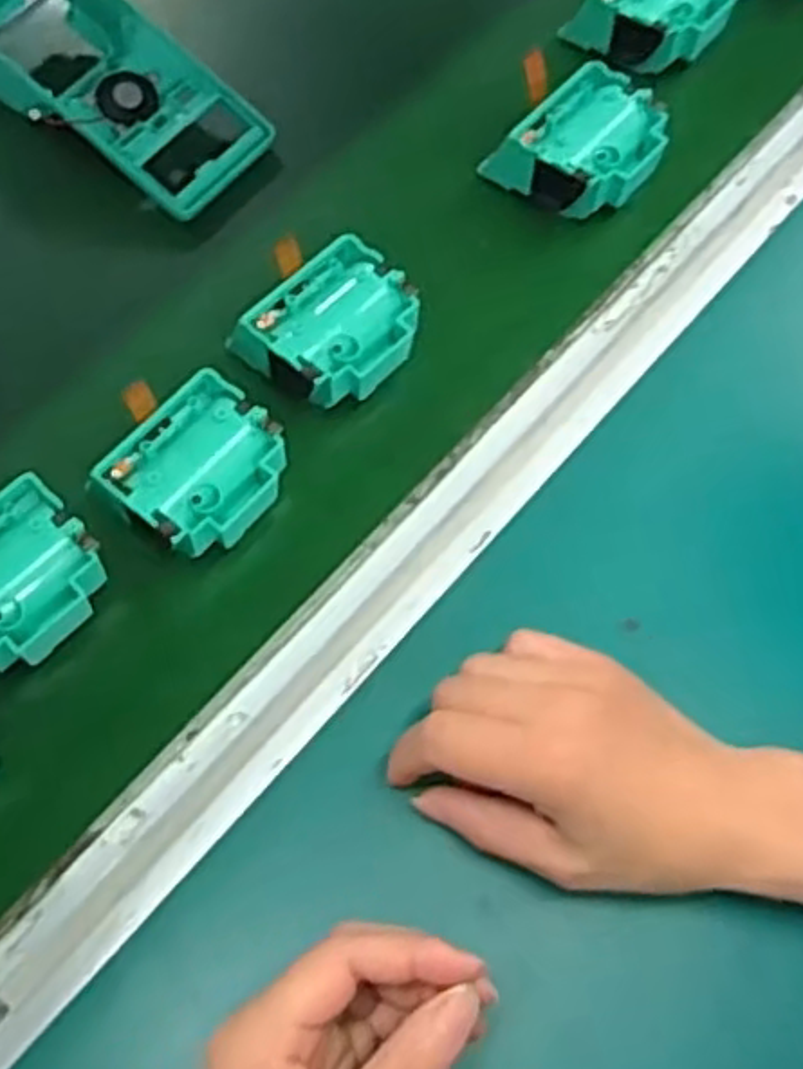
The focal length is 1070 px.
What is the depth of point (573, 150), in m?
0.561
